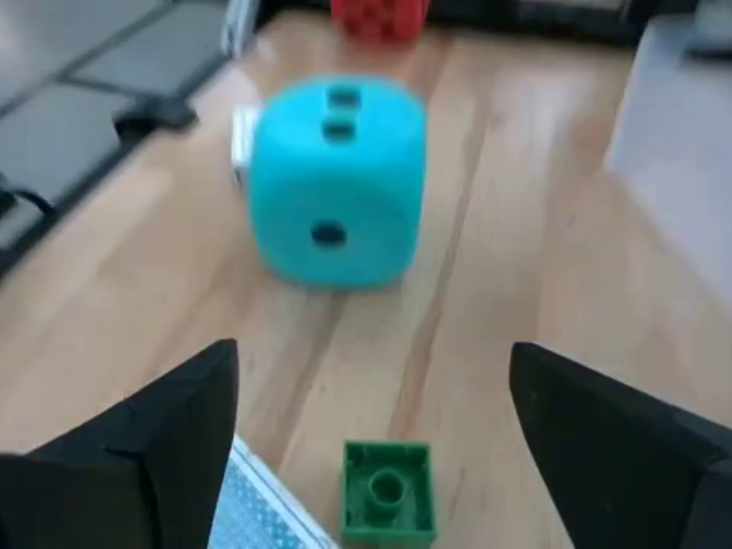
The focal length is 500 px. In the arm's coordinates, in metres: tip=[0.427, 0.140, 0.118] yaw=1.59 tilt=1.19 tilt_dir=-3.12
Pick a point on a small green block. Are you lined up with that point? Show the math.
Small green block: at (388, 490)
Going straight down, the gripper lands at: (367, 524)
Gap right in the image ≈ 0.008 m
Gap up in the image ≈ 0.012 m
Image right, in the arm's axes = (cos(yaw), sin(yaw)) = (cos(1.59), sin(1.59)) = (-0.019, 1.000)
Image up, in the arm's axes = (-sin(yaw), cos(yaw)) = (-1.000, -0.019)
Move = gap right * image right + gap up * image up = 0.008 * (-0.019, 1.000) + 0.012 * (-1.000, -0.019) = (-0.012, 0.008) m
Goal = tip + move = (0.427, 0.140) + (-0.012, 0.008) = (0.415, 0.148) m
Distance to move = sqrt((-0.012)^2 + 0.008^2) = 0.014 m
Lined up (within 0.02 m)? 0.014 < 0.02, so yes
